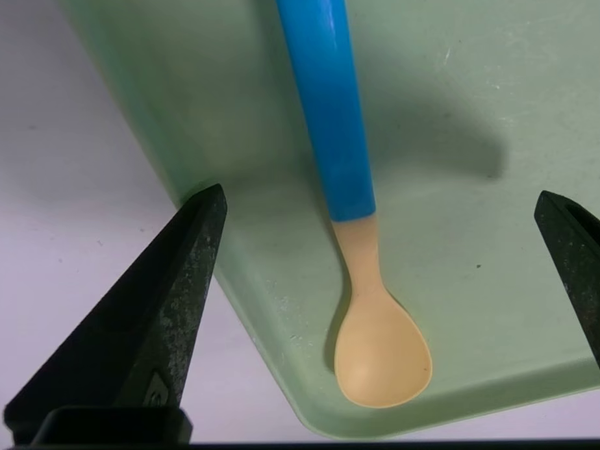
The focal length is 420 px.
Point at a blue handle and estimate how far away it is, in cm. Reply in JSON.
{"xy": [310, 0], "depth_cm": 8.9}
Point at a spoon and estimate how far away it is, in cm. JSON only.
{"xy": [382, 353], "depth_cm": 17.4}
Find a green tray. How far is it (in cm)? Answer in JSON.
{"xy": [575, 90], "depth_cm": 12.5}
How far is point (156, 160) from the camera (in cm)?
12.6
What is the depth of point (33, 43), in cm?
10.7
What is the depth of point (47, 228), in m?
0.14
